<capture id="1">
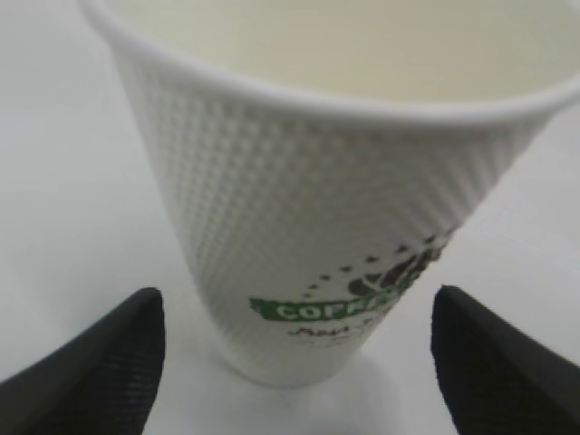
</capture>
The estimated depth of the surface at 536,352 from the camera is 81 mm.
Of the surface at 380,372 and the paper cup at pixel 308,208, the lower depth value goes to the paper cup at pixel 308,208.
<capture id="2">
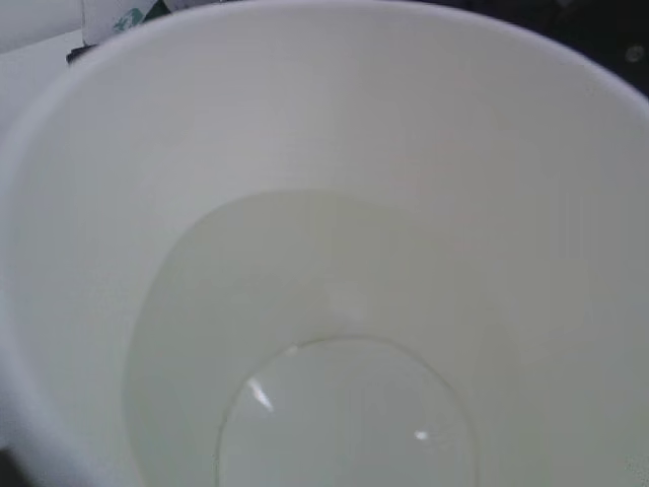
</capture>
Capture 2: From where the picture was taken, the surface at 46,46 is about 424 mm away.
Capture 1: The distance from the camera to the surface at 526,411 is 74 mm.
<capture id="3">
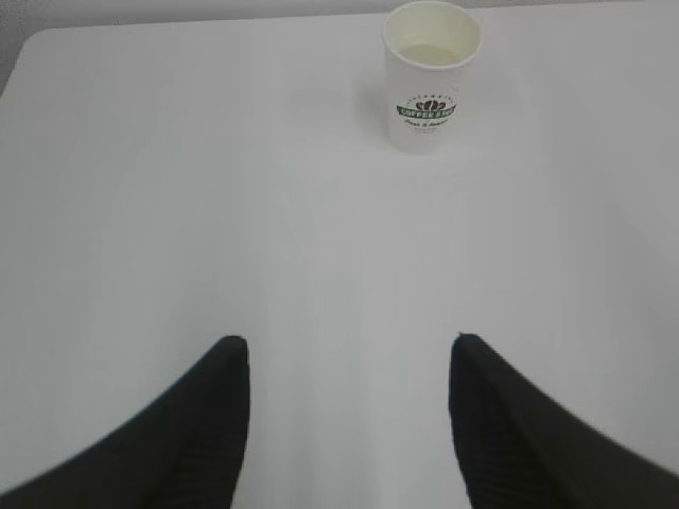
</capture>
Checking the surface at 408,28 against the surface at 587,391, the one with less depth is the surface at 587,391.
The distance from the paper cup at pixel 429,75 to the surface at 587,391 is 267 mm.
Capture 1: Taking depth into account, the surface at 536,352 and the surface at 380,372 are 79 mm apart.
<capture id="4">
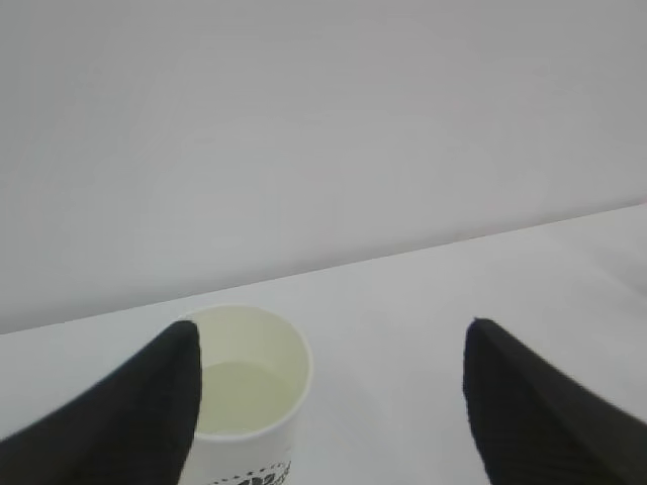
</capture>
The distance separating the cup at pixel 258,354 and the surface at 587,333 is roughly 331 mm.
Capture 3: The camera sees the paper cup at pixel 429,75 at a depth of 418 mm.
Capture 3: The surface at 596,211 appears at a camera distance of 472 mm.
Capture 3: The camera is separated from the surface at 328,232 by 461 mm.
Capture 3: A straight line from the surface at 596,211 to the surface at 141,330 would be 402 mm long.
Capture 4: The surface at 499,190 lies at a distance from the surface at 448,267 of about 129 mm.
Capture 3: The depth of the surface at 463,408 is 106 mm.
